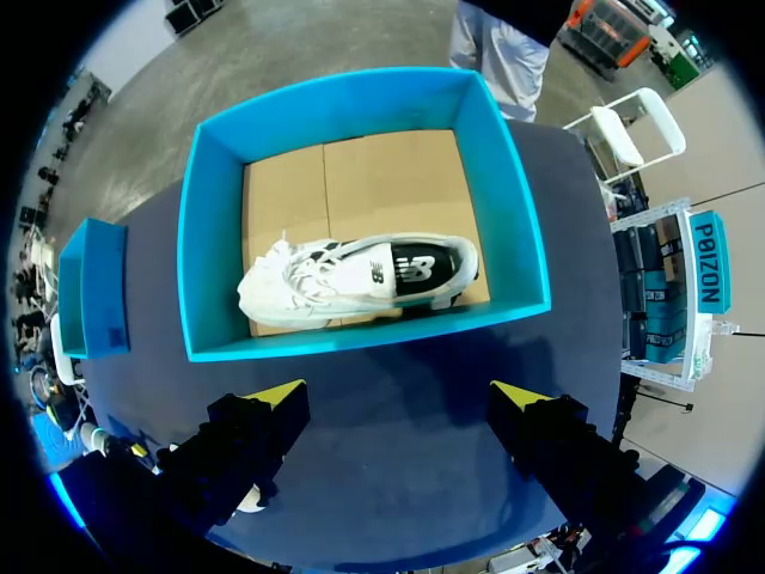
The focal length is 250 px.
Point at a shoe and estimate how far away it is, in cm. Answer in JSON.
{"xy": [312, 284], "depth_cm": 24.6}
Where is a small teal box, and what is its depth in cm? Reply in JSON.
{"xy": [343, 107], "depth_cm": 26.0}
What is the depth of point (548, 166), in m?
0.360
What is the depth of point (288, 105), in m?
0.229
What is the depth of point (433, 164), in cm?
34.3
